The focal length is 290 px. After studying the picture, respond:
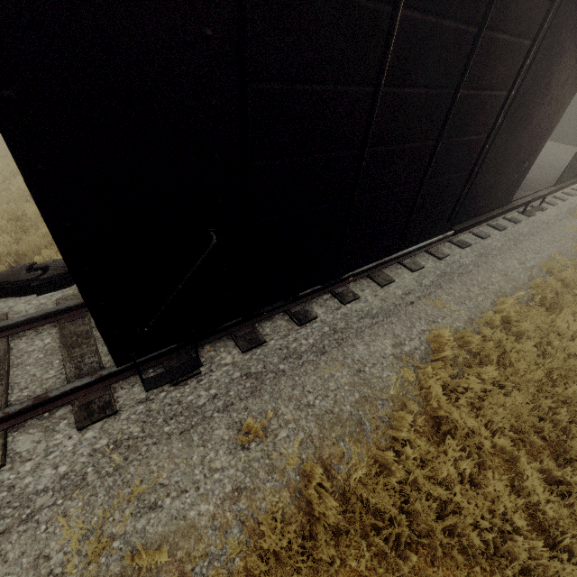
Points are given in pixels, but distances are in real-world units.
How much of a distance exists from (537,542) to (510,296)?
185 inches

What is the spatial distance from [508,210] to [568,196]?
8.31 metres

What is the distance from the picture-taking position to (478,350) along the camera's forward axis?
5008 millimetres

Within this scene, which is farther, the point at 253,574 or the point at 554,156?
the point at 554,156

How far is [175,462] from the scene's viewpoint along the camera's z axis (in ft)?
10.6

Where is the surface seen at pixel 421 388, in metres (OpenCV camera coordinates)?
(2.07, 1.55, 4.49)

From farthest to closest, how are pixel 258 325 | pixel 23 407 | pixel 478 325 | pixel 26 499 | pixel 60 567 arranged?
1. pixel 478 325
2. pixel 258 325
3. pixel 23 407
4. pixel 26 499
5. pixel 60 567

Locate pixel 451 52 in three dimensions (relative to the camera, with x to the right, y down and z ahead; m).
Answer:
(1.60, -2.31, 2.83)

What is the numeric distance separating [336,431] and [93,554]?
268cm

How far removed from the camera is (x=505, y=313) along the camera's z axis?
5.66 m

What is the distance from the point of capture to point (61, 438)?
318 centimetres

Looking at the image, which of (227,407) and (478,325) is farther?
(478,325)

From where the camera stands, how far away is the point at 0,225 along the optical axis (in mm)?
6297

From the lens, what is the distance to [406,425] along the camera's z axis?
395 centimetres

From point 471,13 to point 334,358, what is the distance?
13.8 feet

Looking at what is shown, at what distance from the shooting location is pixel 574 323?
227 inches

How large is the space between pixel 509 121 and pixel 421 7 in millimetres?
2902

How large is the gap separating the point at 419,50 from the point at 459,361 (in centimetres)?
448

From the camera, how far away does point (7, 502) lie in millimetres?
2760

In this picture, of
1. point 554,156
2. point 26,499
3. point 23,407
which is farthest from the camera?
point 554,156

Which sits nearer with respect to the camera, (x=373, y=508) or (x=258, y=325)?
(x=373, y=508)

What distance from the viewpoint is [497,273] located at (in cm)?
683

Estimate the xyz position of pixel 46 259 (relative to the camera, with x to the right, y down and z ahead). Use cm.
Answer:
(-485, -59, 578)
